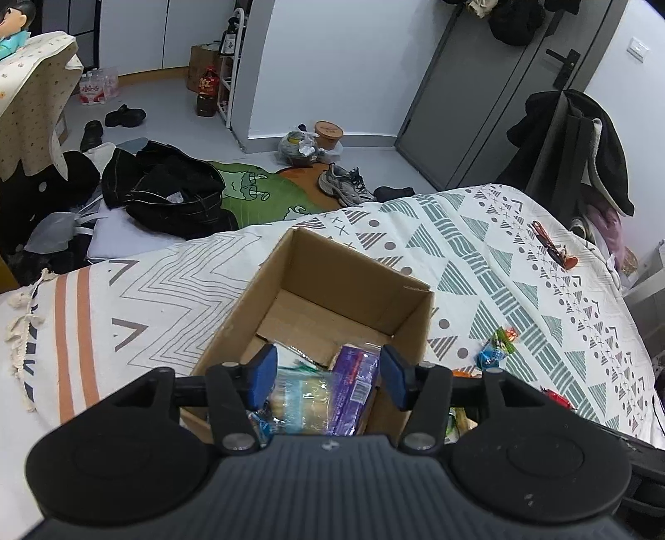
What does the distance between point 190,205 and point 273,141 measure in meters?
0.710

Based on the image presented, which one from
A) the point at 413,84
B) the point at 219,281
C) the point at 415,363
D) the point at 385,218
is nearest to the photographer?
the point at 415,363

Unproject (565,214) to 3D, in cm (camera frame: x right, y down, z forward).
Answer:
(67.0, -17.7, 67.5)

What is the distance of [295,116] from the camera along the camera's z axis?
1.300 m

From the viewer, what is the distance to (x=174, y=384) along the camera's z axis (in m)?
0.083

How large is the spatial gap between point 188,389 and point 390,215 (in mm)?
467

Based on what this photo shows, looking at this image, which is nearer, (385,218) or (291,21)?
(385,218)

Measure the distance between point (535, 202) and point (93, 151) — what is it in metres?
1.718

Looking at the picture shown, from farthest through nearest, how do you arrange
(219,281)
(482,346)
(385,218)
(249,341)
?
(385,218)
(482,346)
(219,281)
(249,341)

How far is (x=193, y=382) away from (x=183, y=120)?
1717mm

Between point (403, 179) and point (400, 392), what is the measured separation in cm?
159.2

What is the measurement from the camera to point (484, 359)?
35.5cm

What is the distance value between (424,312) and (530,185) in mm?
800

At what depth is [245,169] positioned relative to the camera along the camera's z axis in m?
1.233

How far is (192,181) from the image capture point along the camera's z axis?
867mm

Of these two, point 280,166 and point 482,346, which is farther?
point 280,166

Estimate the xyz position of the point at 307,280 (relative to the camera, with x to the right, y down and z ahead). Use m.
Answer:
(-0.024, 0.004, 0.345)

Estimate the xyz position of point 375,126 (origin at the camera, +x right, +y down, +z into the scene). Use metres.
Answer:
(0.259, -0.843, 1.573)

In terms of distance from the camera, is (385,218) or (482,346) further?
(385,218)

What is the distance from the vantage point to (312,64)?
1.098 metres

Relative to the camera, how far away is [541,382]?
365 millimetres

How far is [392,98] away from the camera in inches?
57.08

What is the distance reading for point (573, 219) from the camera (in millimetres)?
788
